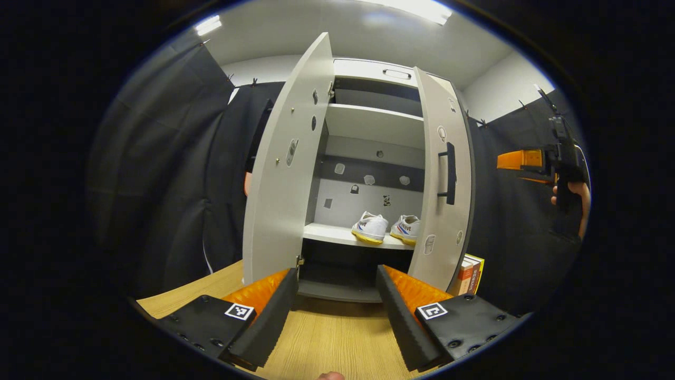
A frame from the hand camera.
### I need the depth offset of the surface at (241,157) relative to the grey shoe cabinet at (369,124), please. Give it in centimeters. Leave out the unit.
32.4

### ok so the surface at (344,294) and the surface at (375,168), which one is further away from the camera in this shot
surface at (375,168)

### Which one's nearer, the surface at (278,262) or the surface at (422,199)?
surface at (278,262)

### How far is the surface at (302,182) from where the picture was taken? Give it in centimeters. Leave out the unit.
38.7

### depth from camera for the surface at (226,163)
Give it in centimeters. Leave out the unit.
89.1

